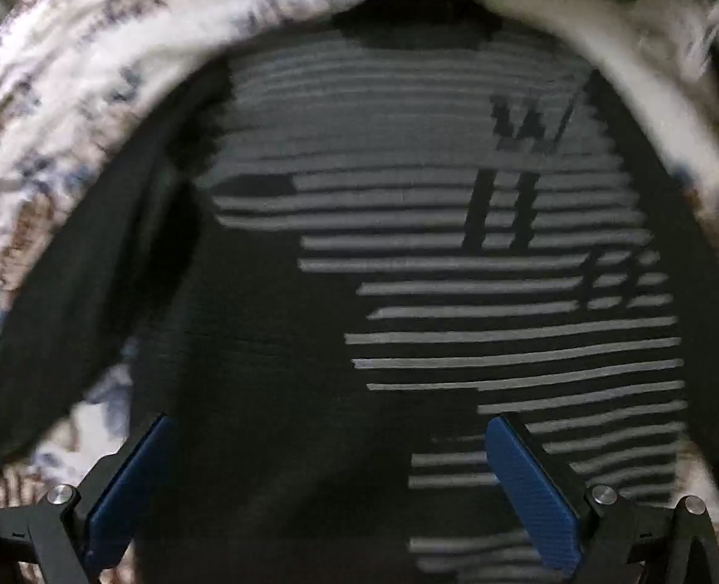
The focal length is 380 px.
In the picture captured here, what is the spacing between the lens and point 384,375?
0.27 metres

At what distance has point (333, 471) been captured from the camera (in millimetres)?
255

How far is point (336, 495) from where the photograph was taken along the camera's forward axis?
0.823ft

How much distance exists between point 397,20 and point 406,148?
0.620 feet

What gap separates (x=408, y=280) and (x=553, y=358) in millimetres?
133

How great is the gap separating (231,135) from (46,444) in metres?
0.38

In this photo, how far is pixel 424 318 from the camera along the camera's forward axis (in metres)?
0.28

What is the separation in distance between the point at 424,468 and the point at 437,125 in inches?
11.43

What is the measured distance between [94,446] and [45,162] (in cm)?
37.5

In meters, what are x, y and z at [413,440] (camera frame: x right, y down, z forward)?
(0.041, 0.108, 0.258)

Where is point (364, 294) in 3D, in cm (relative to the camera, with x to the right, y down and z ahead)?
(0.4, 0.2, 28.7)

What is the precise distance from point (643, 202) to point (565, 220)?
0.336ft

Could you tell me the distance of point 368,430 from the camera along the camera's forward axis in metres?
0.26

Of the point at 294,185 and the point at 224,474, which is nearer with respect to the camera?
the point at 224,474

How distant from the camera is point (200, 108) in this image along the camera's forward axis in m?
0.34

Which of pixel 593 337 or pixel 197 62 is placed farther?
pixel 197 62

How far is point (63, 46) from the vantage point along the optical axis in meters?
0.42

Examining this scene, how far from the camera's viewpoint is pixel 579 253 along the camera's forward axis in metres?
0.28

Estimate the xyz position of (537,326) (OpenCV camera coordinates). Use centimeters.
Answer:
(14.1, 2.6, 27.2)

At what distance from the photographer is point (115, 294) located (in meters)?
0.29
